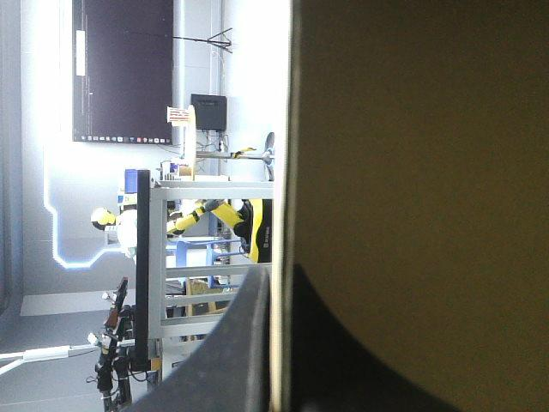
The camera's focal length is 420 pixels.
Give me the depth of the surface at [100, 274].
[a] 299 cm
[b] 532 cm
Answer:
[b]
Work out how far the surface at [44, 387] is from the camera's viewpoint.
[a] 258 cm
[b] 374 cm
[c] 543 cm
[d] 788 cm
Answer:
[b]
Quick one: depth of the surface at [373, 394]?
[a] 6 cm
[b] 10 cm
Answer:
[a]
From the surface at [104, 138], how far is the surface at [31, 40]?
[a] 134 cm
[b] 65 cm
Answer:
[a]
Please tell me the depth of the surface at [194, 358] as seen from the camera.
[a] 15 cm
[b] 7 cm
Answer:
[b]
Is the surface at [104, 138] more remote from the camera than the surface at [157, 268]?
[a] Yes
[b] No
Answer:
[a]
camera to the surface at [31, 40] distance pls
[a] 235 cm
[b] 492 cm
Answer:
[b]
